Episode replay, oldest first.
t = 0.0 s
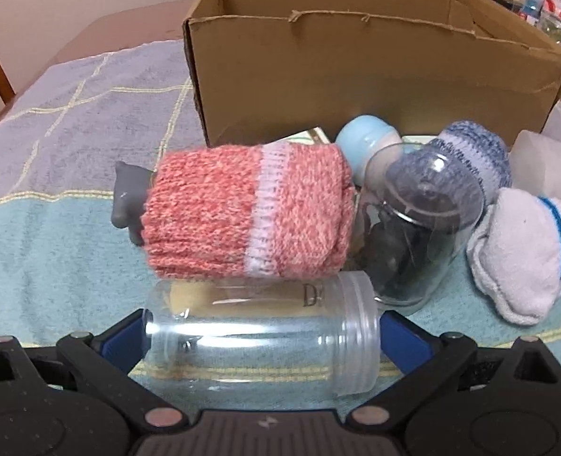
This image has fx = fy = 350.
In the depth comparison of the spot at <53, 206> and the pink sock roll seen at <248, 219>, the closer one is the pink sock roll seen at <248, 219>.
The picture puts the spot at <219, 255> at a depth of 12.6 centimeters.
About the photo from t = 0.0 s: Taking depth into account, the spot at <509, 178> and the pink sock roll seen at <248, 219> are 16.8 centimeters apart.
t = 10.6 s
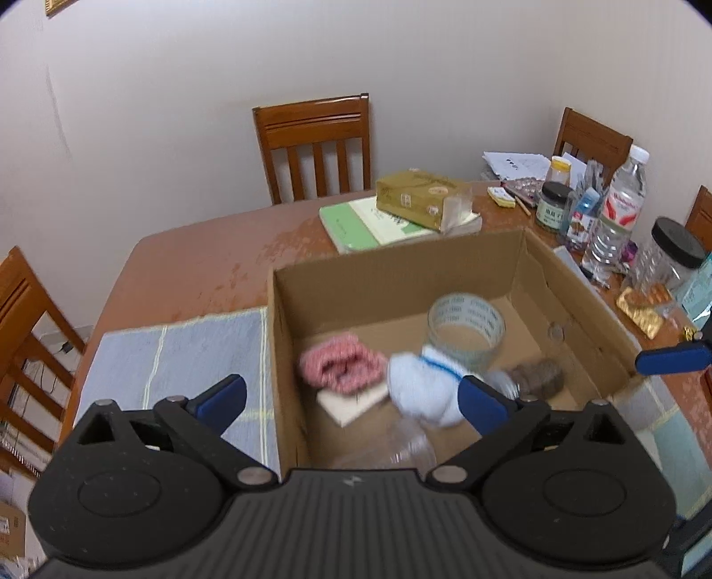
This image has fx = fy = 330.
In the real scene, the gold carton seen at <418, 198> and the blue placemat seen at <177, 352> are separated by 39.7 centimeters, point to point.
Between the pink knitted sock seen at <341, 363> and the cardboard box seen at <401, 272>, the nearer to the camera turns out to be the pink knitted sock.
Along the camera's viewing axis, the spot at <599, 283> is 42.0 centimeters out.
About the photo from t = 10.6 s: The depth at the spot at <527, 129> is 114.6 centimeters.
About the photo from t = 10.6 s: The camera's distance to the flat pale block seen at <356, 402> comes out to 28.8 centimeters.
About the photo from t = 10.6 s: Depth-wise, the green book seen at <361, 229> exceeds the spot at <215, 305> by 7.7 centimeters.
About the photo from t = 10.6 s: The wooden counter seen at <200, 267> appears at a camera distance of 50.5 centimeters.
